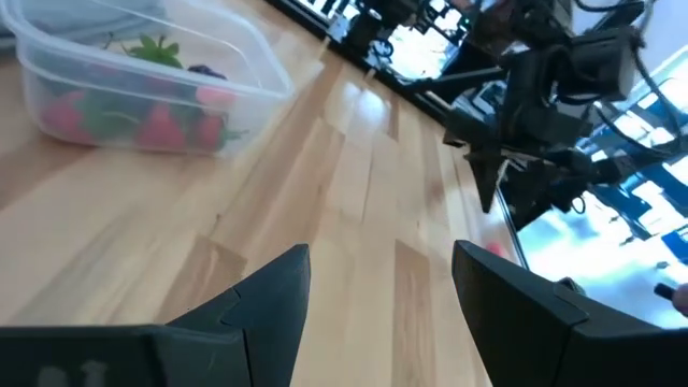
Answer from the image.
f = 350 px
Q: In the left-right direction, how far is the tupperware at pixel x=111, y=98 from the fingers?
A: Something like 15.4 centimeters to the left.
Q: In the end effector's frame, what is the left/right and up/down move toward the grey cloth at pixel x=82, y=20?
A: It's 21.8 centimeters to the left and 9.3 centimeters up in the gripper's frame.
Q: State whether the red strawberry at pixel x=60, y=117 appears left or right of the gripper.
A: Left, I think.
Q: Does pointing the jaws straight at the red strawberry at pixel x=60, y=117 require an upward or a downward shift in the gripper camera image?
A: Camera frame says up.
